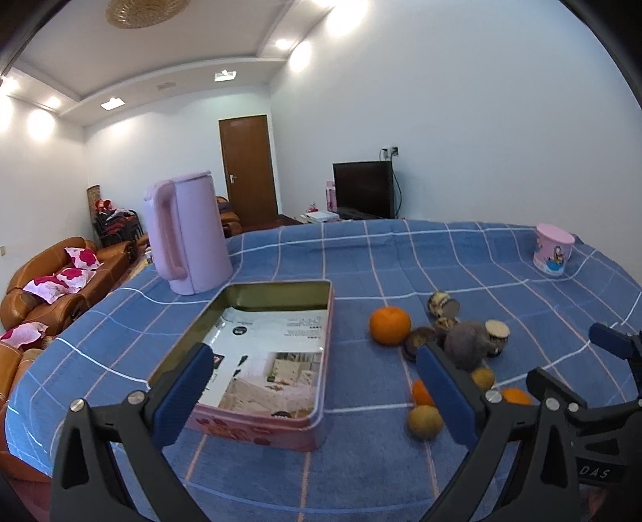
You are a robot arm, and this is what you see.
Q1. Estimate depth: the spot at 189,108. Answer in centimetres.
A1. 308.5 centimetres

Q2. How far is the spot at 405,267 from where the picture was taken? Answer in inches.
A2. 16.4 inches

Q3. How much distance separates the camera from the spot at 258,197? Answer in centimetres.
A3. 418.7 centimetres

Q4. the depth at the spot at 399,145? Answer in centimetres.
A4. 150.0 centimetres

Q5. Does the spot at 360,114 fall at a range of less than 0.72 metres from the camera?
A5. no

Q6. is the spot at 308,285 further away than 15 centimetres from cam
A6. yes

